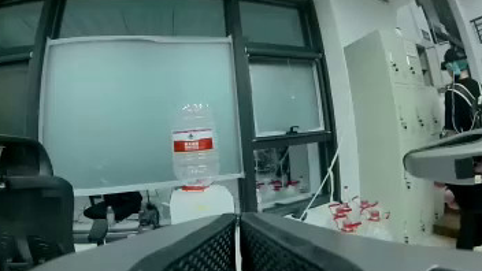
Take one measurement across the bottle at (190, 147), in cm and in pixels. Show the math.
Physical size ≈ 20.4 cm
Edge pixels: (173, 147), (215, 147)
Size in pixels = 215 − 173 = 42 px
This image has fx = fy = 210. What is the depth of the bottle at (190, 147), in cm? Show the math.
Distance from the camera = focal length × physical size ÷ size in pixels = 210 × 20.4 ÷ 42 = 102.0 cm
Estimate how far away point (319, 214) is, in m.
1.592
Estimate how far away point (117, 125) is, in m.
1.424
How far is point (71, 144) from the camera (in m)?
1.305
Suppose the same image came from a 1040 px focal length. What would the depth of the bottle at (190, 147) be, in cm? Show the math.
Distance from the camera = focal length × physical size ÷ size in pixels = 1040 × 20.4 ÷ 42 = 505.1 cm
